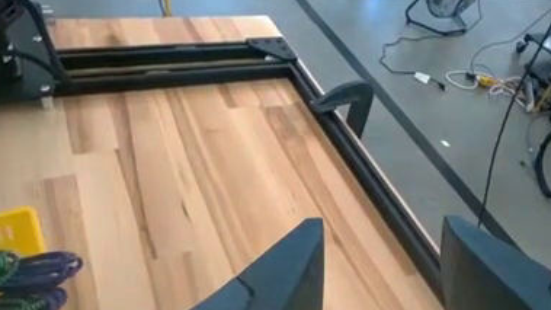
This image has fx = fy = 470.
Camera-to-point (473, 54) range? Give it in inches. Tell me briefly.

Depth: 112.3 inches.

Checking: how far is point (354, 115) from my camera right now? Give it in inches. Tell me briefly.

Roughly 26.4 inches from the viewpoint.

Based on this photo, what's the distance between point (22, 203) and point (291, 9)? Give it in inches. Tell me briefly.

Around 102.6 inches, point to point.

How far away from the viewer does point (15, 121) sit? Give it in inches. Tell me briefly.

That's 22.0 inches.

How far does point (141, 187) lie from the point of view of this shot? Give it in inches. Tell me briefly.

20.2 inches, roughly.

